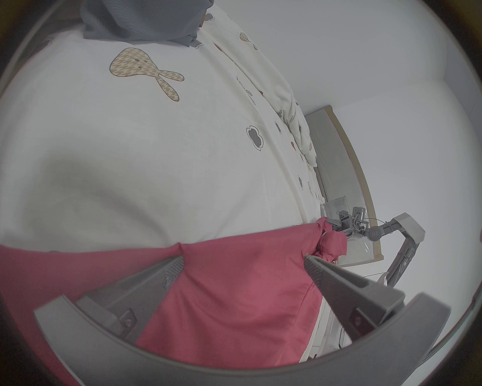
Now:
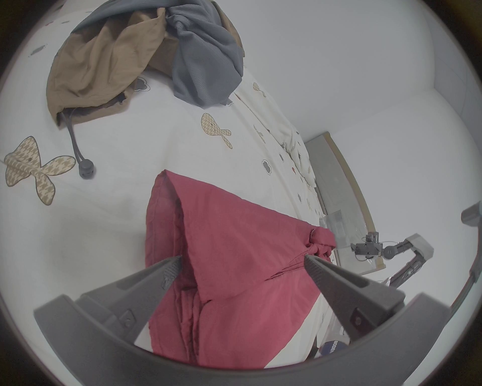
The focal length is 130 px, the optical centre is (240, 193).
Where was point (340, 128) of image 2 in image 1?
[344, 103]
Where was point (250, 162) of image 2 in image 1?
[220, 126]
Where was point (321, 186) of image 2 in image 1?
[321, 165]
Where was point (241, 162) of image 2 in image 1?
[196, 126]
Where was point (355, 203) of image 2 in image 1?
[357, 187]
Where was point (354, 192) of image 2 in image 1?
[356, 174]
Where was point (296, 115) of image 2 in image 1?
[295, 83]
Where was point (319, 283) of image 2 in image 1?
on the gripper
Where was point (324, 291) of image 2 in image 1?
on the gripper
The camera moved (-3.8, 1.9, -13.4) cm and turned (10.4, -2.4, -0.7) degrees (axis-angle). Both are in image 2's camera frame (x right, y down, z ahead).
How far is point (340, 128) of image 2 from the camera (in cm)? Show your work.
Match in image 1: (344, 103)
Lens distortion: too large to triangulate
Depth ≈ 124.5 cm
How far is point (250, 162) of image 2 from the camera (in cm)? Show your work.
Match in image 1: (220, 126)
Lens distortion: too large to triangulate
Depth ≈ 29.0 cm
